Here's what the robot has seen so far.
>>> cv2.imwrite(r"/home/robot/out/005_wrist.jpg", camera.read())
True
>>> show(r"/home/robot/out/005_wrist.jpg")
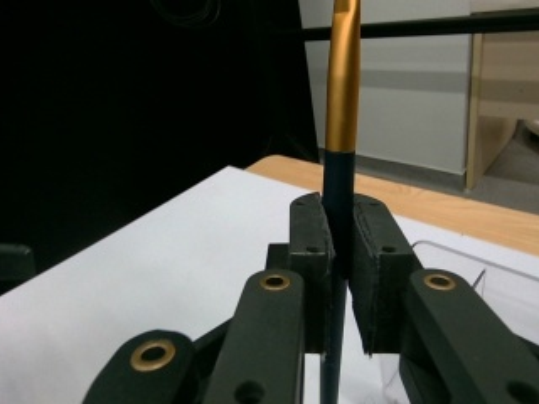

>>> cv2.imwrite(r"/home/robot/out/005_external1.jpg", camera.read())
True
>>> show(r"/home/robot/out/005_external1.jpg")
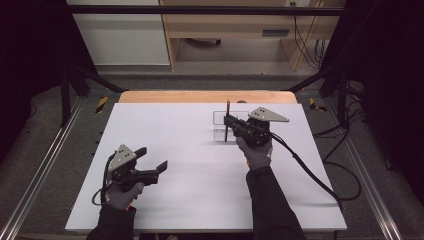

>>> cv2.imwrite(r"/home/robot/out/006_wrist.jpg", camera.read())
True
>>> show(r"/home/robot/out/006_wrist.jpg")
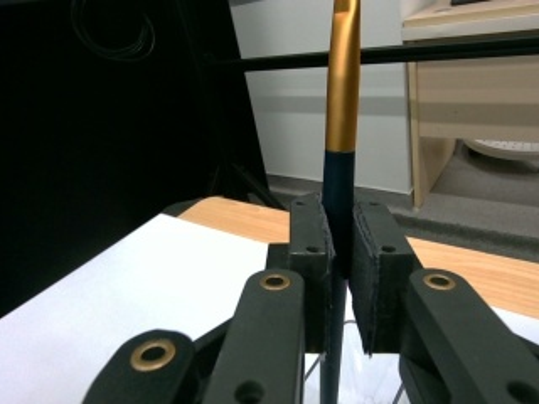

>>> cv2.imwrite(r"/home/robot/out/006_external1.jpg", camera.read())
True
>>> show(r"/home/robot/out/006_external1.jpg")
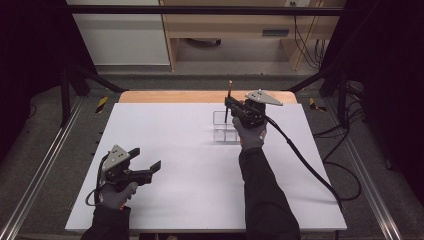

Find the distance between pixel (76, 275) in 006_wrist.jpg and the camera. 19.9 inches
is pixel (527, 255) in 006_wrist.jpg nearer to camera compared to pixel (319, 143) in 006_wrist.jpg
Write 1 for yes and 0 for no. 1
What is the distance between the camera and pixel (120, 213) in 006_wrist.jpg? 53.1 inches
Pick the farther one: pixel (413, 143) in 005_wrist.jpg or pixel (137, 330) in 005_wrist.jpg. pixel (413, 143) in 005_wrist.jpg
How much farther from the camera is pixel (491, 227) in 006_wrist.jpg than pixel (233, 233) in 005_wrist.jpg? 31.1 inches
